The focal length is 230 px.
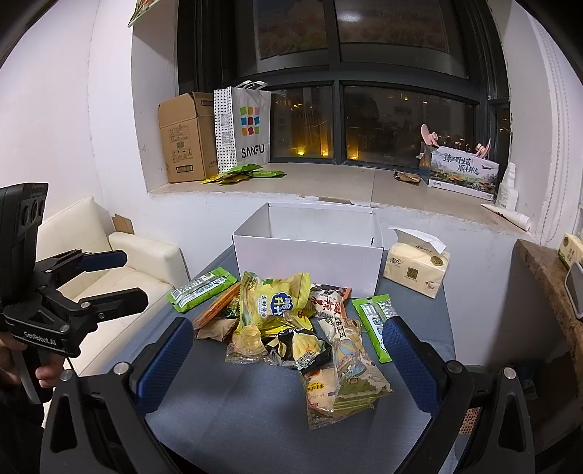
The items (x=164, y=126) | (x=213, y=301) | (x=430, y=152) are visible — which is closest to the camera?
(x=213, y=301)

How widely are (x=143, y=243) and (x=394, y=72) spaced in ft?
4.679

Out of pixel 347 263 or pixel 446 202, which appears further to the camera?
pixel 446 202

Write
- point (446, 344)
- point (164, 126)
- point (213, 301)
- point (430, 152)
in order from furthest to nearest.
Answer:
point (164, 126)
point (430, 152)
point (213, 301)
point (446, 344)

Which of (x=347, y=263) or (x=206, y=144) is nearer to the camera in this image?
(x=347, y=263)

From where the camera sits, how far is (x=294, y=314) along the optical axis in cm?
33.1

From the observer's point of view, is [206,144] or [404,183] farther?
[206,144]

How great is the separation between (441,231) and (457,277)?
163 mm

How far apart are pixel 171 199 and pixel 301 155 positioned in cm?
68.0

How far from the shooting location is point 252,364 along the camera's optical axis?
1.010 ft

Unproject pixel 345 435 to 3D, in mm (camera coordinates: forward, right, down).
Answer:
(200, 71, 246)

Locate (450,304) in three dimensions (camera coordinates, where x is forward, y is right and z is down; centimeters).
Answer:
(57.2, 50.6, 20.3)

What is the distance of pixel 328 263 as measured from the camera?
16.10 inches

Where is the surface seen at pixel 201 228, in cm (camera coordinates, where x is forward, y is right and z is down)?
(81.9, -33.9, -3.6)

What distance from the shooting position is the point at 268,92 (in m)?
0.988

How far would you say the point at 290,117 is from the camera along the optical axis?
1.067m

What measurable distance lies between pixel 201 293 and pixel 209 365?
0.555ft

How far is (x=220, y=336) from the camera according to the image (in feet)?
1.106

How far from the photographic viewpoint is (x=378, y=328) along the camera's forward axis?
13.25 inches

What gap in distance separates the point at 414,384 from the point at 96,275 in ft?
4.677

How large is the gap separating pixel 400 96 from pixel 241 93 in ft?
2.340

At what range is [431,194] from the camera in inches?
25.23

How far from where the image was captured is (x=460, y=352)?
2.052ft
